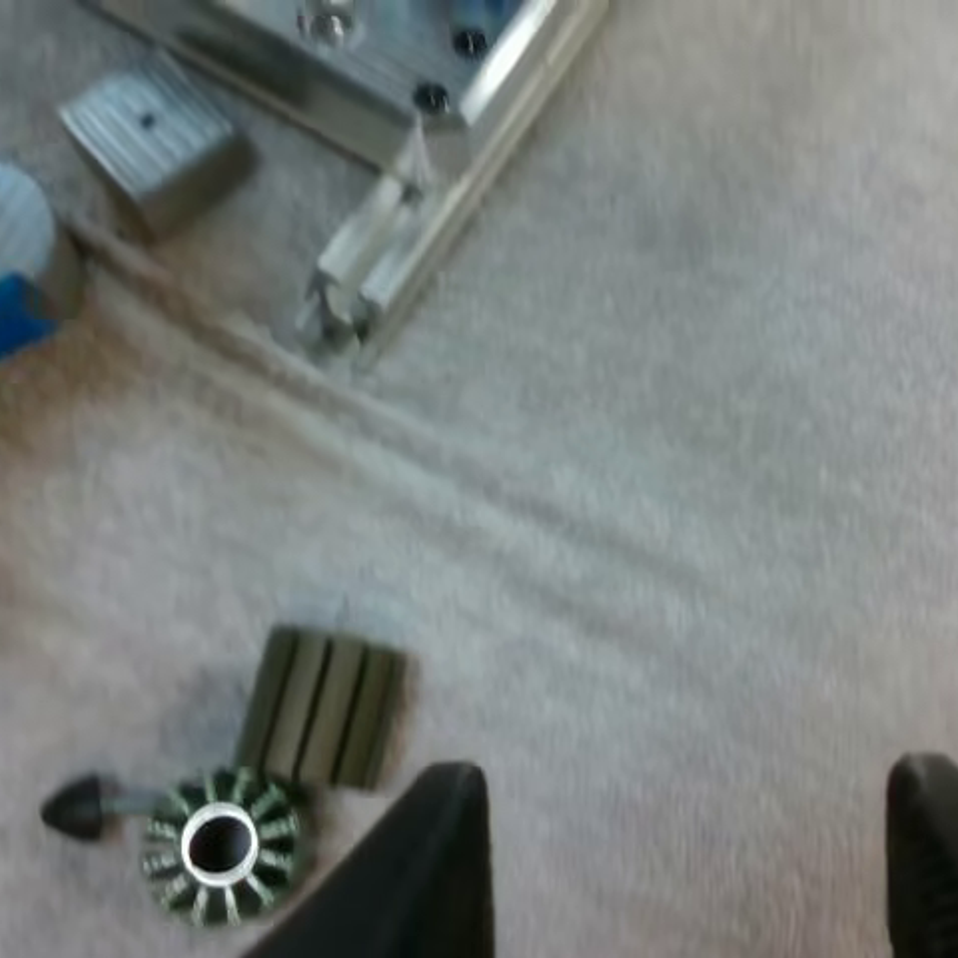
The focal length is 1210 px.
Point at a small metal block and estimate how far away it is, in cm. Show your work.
Location: (162, 148)
Edge pixels: (103, 179), (214, 105)
Apparent size = sqrt((214 - 103)^2 + (179 - 105)^2) = 133 px
True size ≈ 4.1 cm
Distance = focal length * true size / apparent size = 1210 * 4.1 / 133 = 37.3 cm
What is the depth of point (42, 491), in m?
0.374
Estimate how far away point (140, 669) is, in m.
0.364
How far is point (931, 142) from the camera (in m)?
0.445
